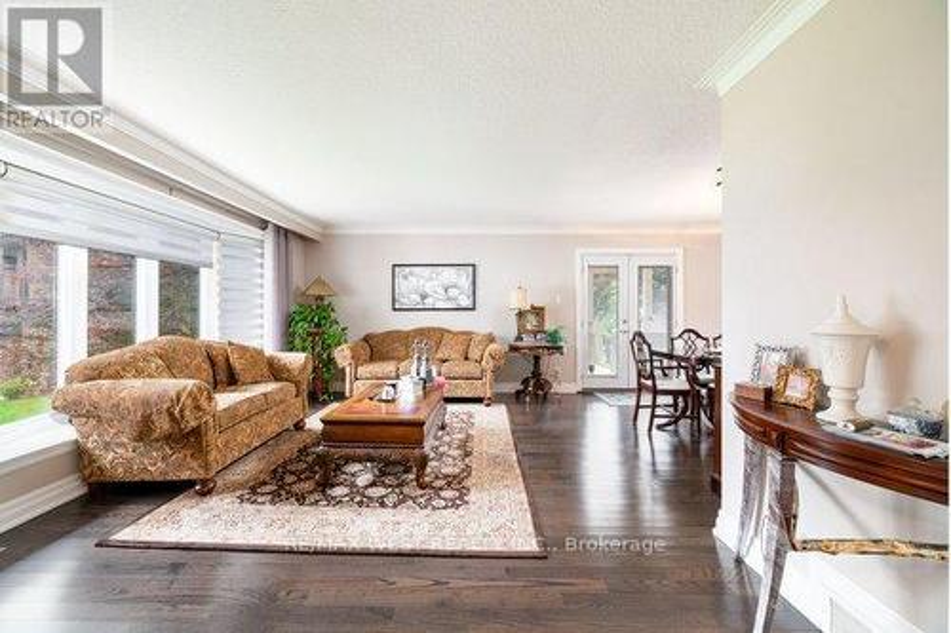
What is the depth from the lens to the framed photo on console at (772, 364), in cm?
182.9
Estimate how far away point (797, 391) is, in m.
1.614
